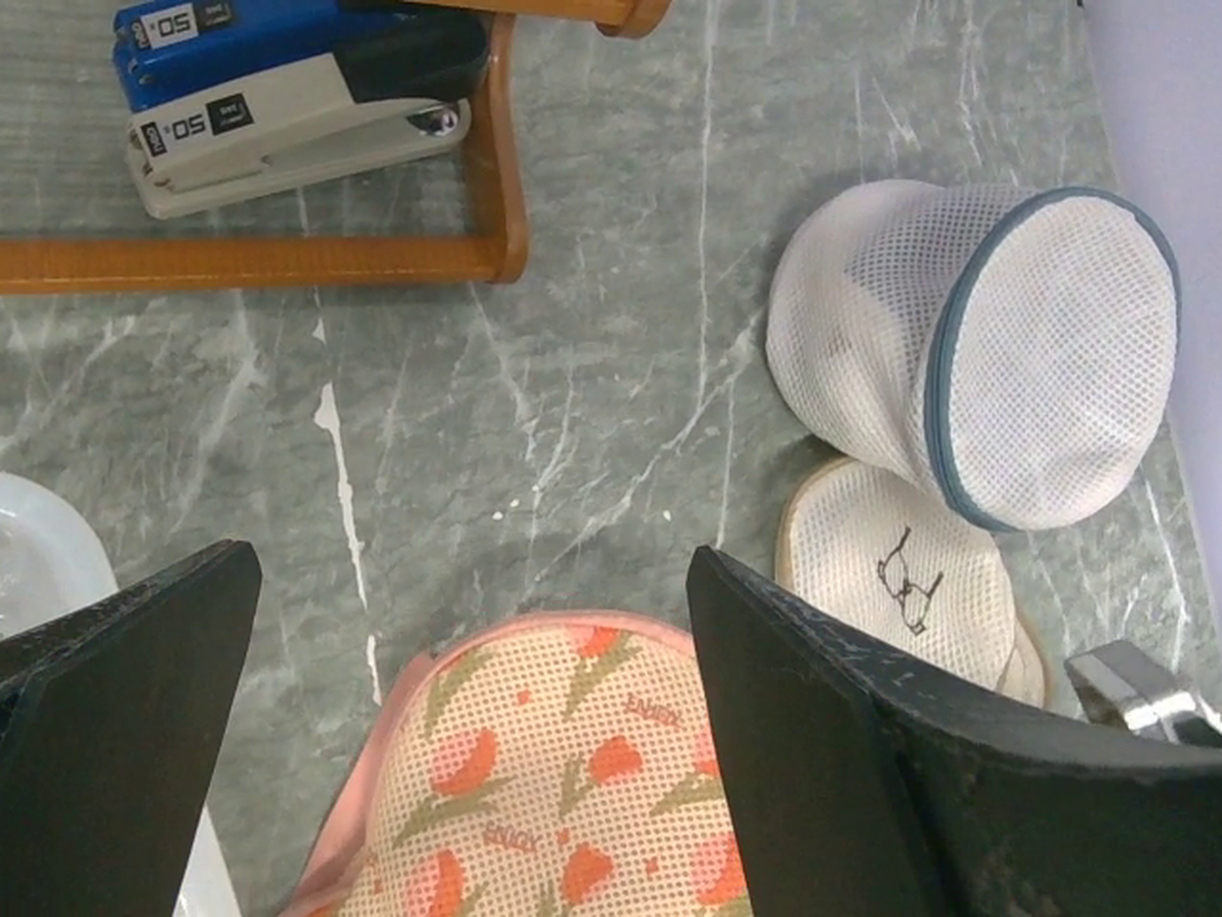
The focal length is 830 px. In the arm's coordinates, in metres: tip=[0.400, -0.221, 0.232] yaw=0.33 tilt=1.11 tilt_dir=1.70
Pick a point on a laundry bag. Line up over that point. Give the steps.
Laundry bag: pixel (974, 304)
Where the gripper would land: (298, 591)
Error right in the image ≈ 0.269 m
Error up in the image ≈ 0.127 m
Image right, in the arm's axes = (cos(yaw), sin(yaw)) = (cos(0.33), sin(0.33)) = (0.946, 0.324)
Image up, in the arm's axes = (-sin(yaw), cos(yaw)) = (-0.324, 0.946)
Move = error right × image right + error up × image up = 0.269 × (0.946, 0.324) + 0.127 × (-0.324, 0.946) = (0.213, 0.207) m
Goal = tip + move = (0.400, -0.221) + (0.213, 0.207) = (0.613, -0.014) m
Length of the move = √(0.213² + 0.207²) = 0.297 m
Already lined up (within 0.02 m)? 0.297 ≥ 0.02, so no
